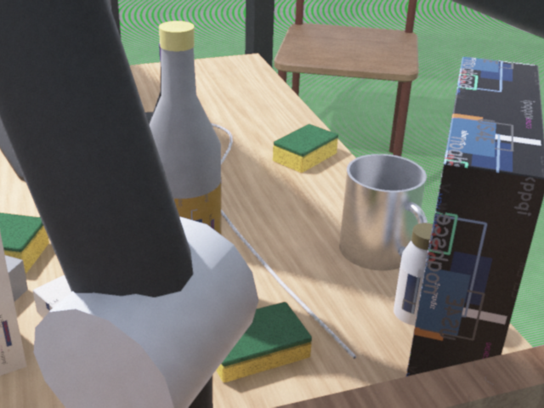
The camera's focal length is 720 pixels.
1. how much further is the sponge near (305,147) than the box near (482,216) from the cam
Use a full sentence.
The distance from the camera to the sponge near (305,147) exceeds that to the box near (482,216) by 592 millimeters.
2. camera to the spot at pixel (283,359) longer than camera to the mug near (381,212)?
no
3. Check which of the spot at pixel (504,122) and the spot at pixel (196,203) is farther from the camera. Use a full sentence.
Of the spot at pixel (504,122) and the spot at pixel (196,203), the more remote from the camera is the spot at pixel (196,203).
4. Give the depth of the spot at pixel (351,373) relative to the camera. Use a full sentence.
The spot at pixel (351,373) lies at roughly 688 millimeters from the camera.
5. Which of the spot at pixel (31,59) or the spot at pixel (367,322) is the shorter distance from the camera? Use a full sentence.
The nearer to the camera, of the spot at pixel (31,59) and the spot at pixel (367,322), is the spot at pixel (31,59).
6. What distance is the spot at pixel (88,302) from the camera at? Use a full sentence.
The spot at pixel (88,302) is at a depth of 400 millimeters.
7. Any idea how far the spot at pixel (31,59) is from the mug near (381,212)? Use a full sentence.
The spot at pixel (31,59) and the mug near (381,212) sit about 507 millimeters from each other.
